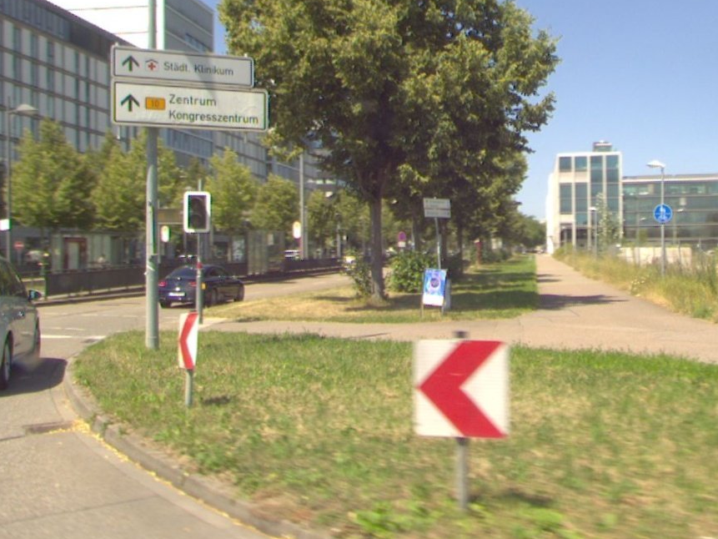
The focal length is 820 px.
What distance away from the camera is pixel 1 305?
1003cm

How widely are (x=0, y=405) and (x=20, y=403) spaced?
19cm

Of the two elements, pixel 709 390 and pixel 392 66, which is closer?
pixel 709 390

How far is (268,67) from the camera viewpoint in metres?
21.6

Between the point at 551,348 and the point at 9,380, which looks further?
the point at 551,348

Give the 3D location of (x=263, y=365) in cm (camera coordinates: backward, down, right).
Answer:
(-1152, 127, -129)

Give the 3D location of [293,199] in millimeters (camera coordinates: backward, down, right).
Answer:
(-56202, -4575, -4343)

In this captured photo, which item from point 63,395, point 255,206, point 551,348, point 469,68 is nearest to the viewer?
point 63,395

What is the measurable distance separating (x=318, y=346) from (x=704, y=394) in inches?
288

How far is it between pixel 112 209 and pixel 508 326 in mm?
58898

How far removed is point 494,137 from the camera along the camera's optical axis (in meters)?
22.0

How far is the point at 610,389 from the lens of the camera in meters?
8.88

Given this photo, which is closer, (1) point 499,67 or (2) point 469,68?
(1) point 499,67

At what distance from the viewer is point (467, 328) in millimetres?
18367

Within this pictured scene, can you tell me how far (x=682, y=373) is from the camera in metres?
9.81

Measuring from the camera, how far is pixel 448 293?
2118 centimetres

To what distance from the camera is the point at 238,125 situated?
14.4 m

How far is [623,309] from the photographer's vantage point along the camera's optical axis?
22.7 meters

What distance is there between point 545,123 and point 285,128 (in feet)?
29.6

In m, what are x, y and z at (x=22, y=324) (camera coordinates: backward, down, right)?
(-11.43, 0.70, -4.43)

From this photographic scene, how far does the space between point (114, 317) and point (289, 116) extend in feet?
23.9

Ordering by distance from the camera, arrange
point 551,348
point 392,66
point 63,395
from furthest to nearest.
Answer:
point 392,66 > point 551,348 > point 63,395

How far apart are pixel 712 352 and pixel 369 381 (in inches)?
247
